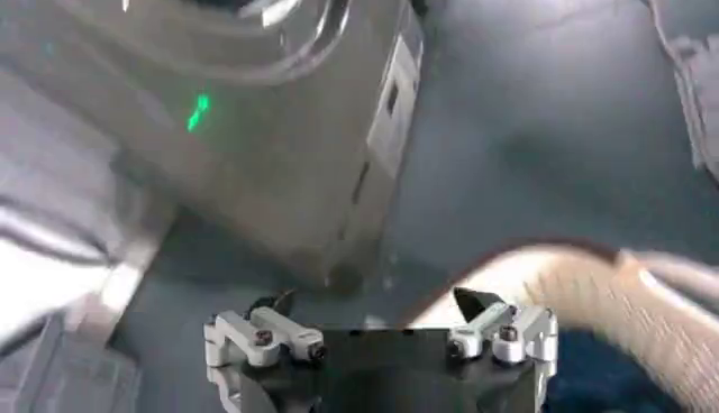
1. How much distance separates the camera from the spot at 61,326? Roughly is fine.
52 centimeters
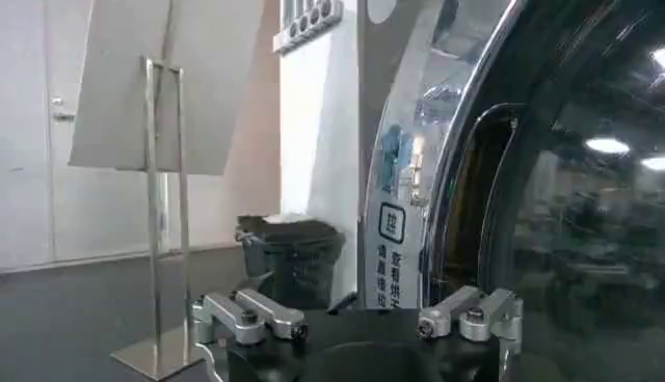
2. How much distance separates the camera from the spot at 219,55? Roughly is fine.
135 centimeters
